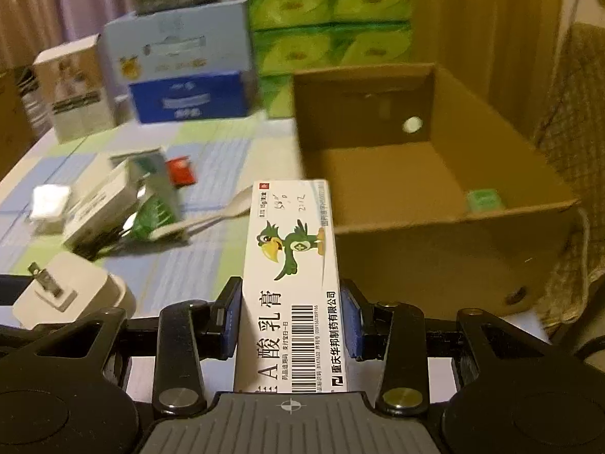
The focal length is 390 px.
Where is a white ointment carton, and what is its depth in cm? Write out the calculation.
Position in the image: (292, 277)
Opposite edges: (242, 287), (339, 286)
Size in the image = sqrt((339 - 242)^2 + (287 - 286)^2) = 97 px
Physical size: about 3.4 cm
Distance = focal length * physical size / size in the image = 390 * 3.4 / 97 = 13.7 cm
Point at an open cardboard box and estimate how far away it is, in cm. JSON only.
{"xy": [435, 251], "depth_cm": 25.0}
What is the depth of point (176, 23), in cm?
59.8
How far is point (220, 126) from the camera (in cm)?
68.0
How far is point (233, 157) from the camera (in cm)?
58.7
